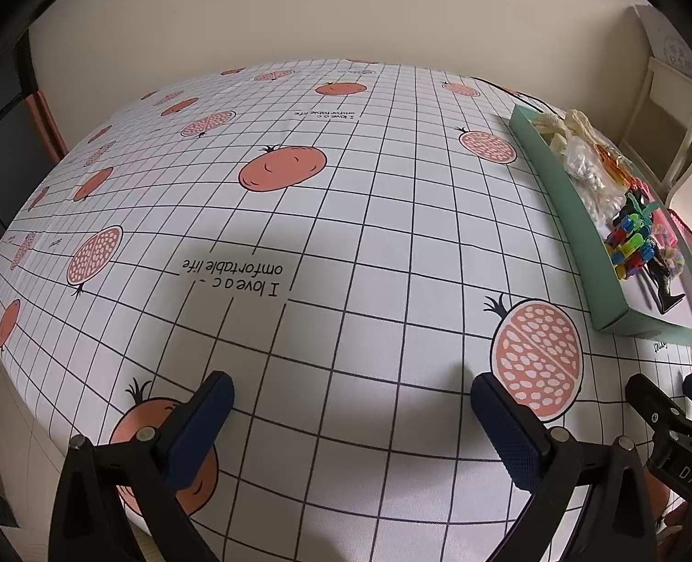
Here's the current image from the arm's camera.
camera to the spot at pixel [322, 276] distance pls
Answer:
It's roughly 14.4 cm from the lens.
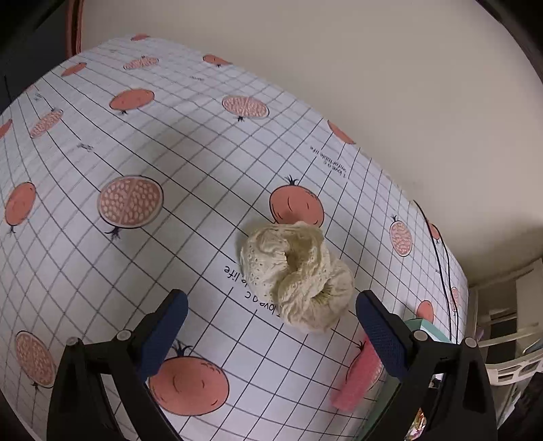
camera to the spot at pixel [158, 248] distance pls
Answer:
It's roughly 16.6 cm from the lens.
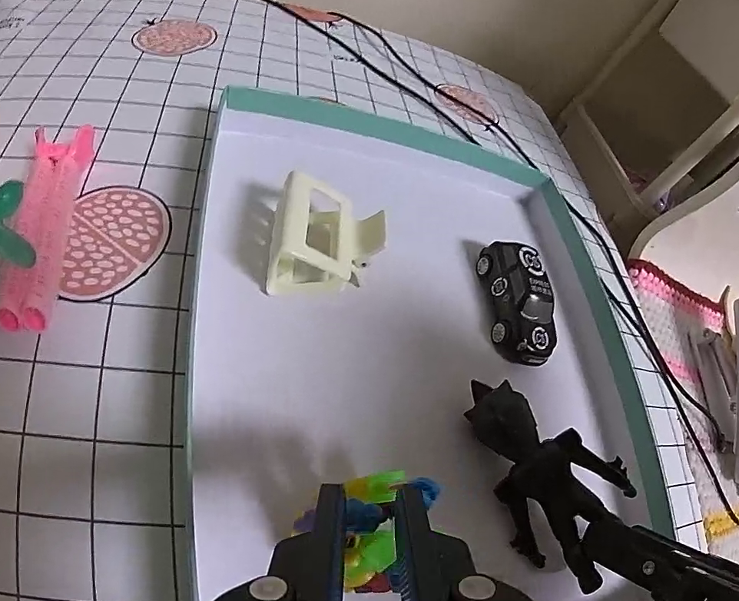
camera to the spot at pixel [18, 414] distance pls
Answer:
It's roughly 13.5 cm from the lens.
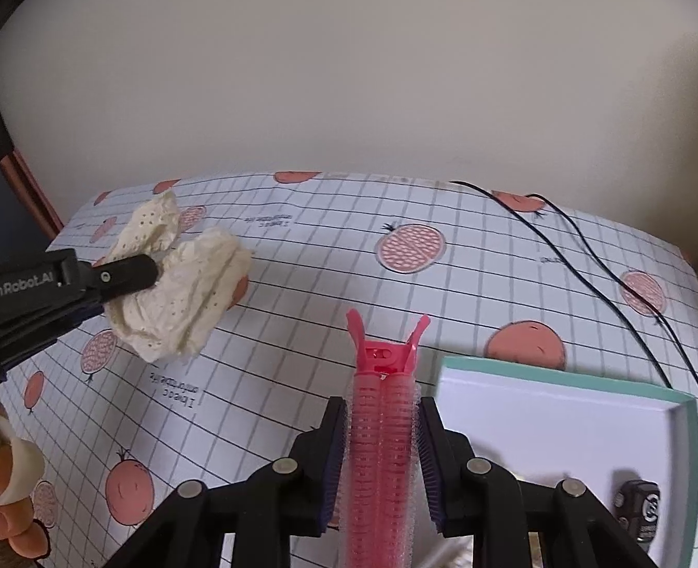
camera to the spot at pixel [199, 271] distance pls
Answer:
It's roughly 13.7 cm from the lens.
